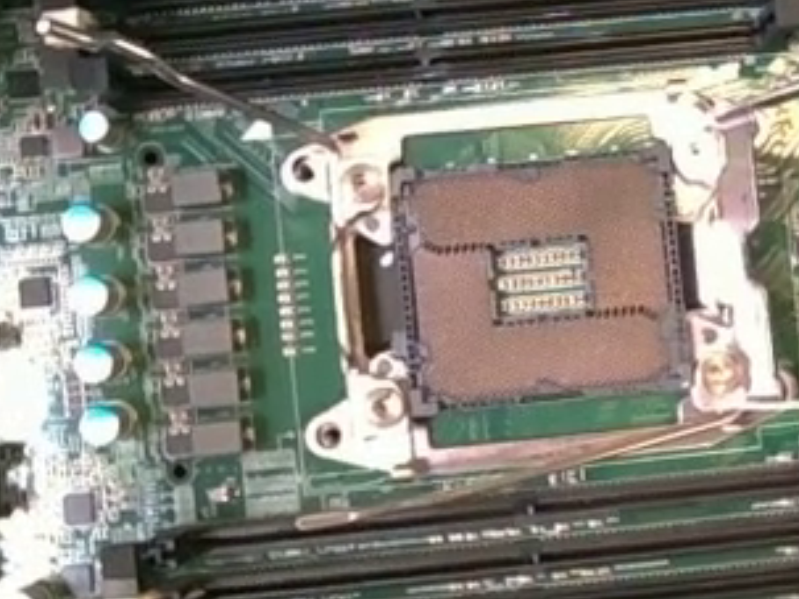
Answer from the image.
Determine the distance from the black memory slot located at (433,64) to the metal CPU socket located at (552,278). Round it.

5 cm

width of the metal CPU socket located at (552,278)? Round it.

6 cm

